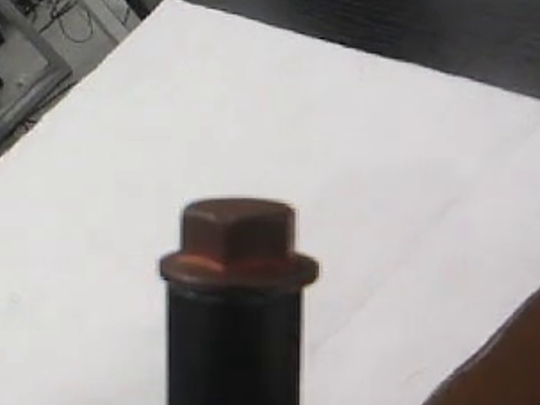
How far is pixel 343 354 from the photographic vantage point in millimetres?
331

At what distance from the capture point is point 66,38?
3.16 meters

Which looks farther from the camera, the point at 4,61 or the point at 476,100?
the point at 4,61

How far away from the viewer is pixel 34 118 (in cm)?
291.1

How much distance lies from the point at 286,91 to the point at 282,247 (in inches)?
15.55

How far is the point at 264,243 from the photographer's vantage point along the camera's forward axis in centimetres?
10.4

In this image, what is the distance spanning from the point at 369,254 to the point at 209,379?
26.3cm

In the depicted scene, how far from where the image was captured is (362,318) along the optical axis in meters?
0.34

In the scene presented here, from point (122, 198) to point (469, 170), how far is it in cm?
23.1

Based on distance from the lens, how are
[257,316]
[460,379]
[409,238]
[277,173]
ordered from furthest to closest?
[277,173] → [409,238] → [460,379] → [257,316]

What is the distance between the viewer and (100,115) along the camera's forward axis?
62.1 cm

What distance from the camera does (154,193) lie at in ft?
1.64

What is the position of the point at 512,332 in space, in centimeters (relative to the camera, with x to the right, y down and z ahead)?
(6.9, 3.7, 25.2)

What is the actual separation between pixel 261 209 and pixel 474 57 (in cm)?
33.2

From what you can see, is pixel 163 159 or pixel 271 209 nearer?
pixel 271 209

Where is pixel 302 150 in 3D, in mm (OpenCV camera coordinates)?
(16, -26, 444)

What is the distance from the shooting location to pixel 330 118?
44.9 cm

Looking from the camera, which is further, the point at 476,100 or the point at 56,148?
the point at 56,148

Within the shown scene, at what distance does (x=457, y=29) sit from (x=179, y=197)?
0.17 metres

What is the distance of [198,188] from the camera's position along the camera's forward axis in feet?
1.56

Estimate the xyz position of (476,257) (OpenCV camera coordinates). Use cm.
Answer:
(7.7, 2.1, 32.7)

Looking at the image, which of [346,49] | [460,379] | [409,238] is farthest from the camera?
[346,49]

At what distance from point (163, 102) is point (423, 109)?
0.22 m
